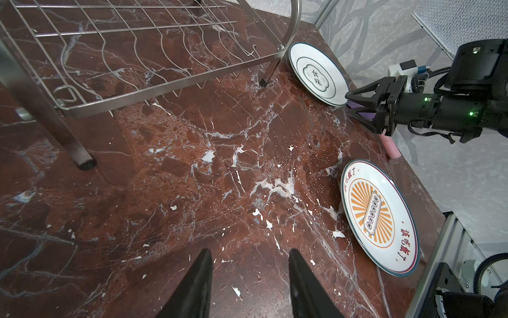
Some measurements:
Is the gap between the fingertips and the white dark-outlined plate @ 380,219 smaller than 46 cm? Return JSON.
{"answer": true}
